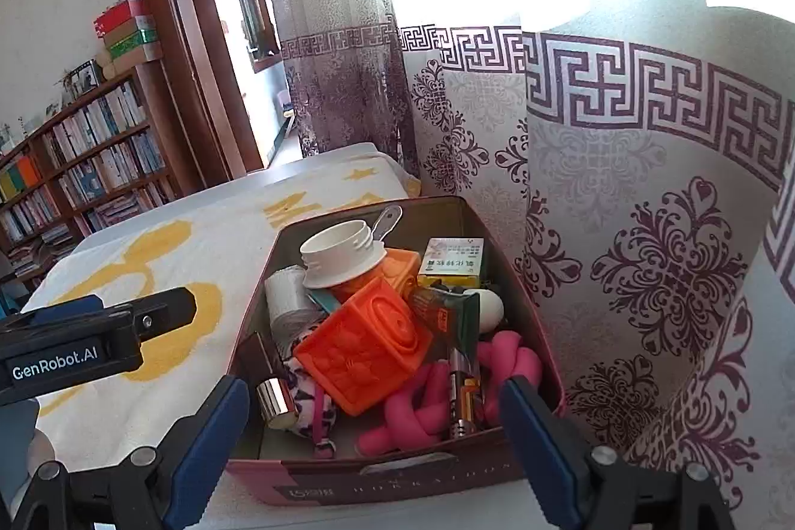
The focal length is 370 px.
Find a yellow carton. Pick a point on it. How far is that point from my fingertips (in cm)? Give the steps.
Where the fingertips would meet: pixel (374, 382), depth: about 12.9 cm
Yellow carton: pixel (452, 259), depth: about 26.6 cm
Ahead = object depth - fingertip depth = 26.6 - 12.9 = 13.7 cm
Right of the fingertips: about 5.8 cm
Down from the fingertips: about -5.3 cm
Distance = sqrt(ahead^2 + right^2 + down^2) = sqrt(13.7^2 + 5.8^2 + (-5.3)^2) = 15.8 cm
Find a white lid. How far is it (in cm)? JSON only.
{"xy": [341, 256], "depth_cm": 23.6}
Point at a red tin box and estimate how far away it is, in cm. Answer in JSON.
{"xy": [398, 484], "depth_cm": 15.9}
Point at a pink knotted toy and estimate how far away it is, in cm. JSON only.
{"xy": [422, 412], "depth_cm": 19.1}
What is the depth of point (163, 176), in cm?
148.0
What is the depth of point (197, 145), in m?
1.572
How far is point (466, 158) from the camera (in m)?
0.397
